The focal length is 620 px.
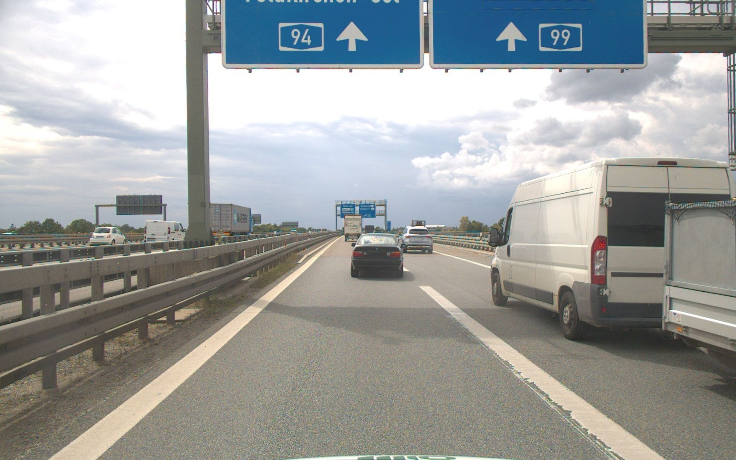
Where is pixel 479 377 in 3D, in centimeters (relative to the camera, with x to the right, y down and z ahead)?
(111, 151, 649)

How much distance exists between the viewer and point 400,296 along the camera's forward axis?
14284 mm

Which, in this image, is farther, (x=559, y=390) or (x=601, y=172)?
(x=601, y=172)

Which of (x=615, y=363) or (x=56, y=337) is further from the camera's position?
(x=615, y=363)

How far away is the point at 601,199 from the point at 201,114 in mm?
10126

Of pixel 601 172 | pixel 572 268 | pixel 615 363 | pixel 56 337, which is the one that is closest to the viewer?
pixel 56 337

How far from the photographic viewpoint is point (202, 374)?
21.8 feet

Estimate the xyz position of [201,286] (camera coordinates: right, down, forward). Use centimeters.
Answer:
(-290, 97, 1043)

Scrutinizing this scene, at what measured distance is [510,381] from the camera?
255 inches

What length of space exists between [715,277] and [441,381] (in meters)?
2.75

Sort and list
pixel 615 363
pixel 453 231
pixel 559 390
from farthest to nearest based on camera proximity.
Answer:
pixel 453 231 > pixel 615 363 > pixel 559 390

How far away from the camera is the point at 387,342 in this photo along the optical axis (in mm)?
8377

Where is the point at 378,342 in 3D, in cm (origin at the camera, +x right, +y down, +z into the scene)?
(6, 150, 836)

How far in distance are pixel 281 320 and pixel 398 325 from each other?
1984 mm

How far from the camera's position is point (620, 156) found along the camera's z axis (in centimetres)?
769

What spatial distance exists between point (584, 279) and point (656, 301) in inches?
73.6

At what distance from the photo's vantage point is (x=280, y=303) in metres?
12.6

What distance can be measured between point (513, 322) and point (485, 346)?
90.3 inches

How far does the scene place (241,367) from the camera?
6763mm

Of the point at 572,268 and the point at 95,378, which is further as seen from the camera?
the point at 572,268

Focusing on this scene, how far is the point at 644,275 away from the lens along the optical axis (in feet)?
24.2

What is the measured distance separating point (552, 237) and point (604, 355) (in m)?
2.30

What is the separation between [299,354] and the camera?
298 inches
